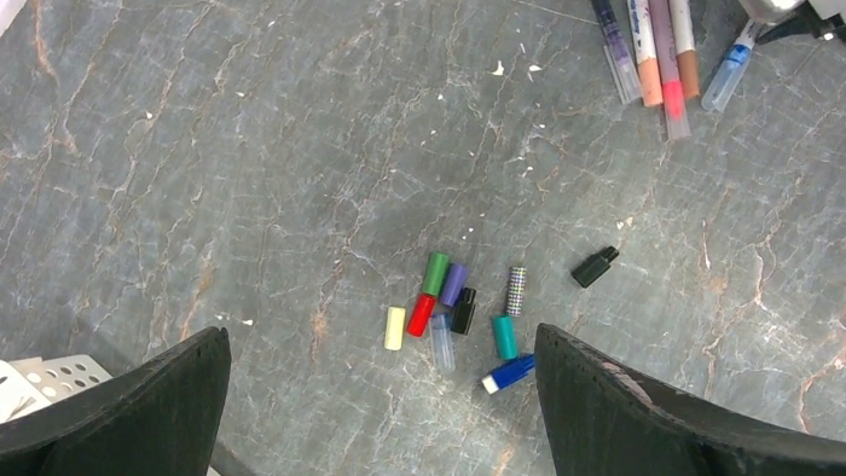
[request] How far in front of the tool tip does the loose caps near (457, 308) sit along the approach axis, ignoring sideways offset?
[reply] 13.7 cm from the fingertips.
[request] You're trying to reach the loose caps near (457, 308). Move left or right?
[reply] Right, as far as I can tell.
